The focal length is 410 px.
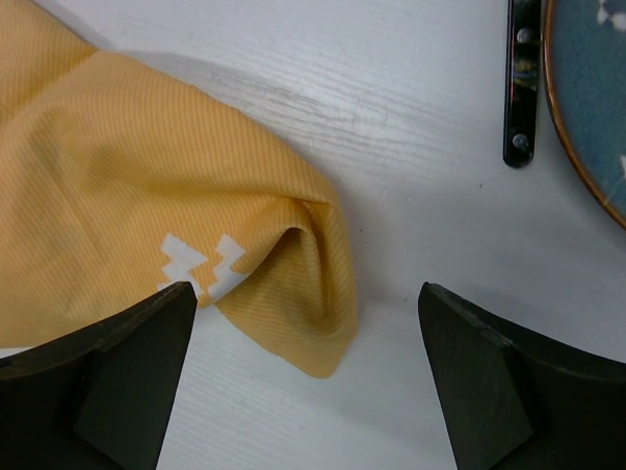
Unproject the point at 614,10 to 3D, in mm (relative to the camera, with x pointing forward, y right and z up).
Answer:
(171, 125, 93)

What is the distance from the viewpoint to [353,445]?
23.4 cm

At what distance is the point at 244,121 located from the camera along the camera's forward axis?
18.6 cm

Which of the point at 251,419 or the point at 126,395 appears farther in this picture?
the point at 251,419

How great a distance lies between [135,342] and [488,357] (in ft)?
0.27

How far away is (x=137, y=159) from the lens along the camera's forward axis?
0.637 feet

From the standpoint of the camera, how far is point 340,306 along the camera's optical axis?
20.6 centimetres

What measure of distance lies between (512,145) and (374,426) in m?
0.17

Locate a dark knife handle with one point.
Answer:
(522, 79)

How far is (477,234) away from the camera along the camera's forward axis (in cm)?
20.5

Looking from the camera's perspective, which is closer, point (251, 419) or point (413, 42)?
point (413, 42)

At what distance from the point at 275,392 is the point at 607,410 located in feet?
0.68

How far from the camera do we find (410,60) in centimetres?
20.0

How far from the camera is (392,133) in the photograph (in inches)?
8.14

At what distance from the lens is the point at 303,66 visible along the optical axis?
0.691 ft

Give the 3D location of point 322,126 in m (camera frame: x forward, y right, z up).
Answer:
(0.213, 0.005, 0.057)

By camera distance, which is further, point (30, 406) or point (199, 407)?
point (199, 407)

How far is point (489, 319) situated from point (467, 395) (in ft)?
0.07
